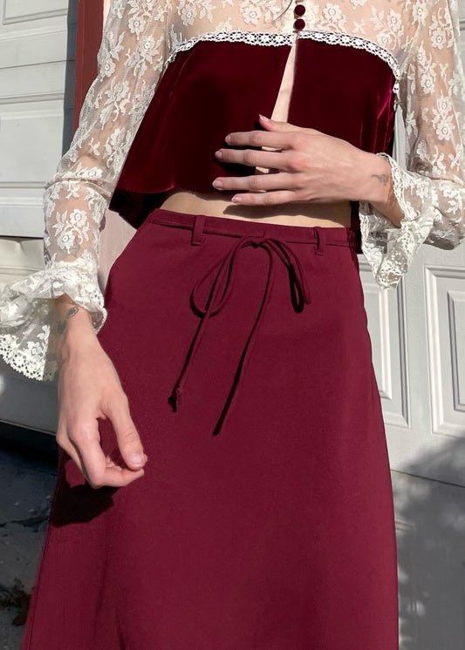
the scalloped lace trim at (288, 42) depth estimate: 1127 millimetres
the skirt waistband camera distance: 1103 millimetres
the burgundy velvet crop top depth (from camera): 1111 millimetres
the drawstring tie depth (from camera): 1072 millimetres
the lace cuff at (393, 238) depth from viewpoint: 1194 millimetres
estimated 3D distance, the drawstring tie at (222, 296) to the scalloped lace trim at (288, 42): 341 millimetres
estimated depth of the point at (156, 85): 1172 millimetres
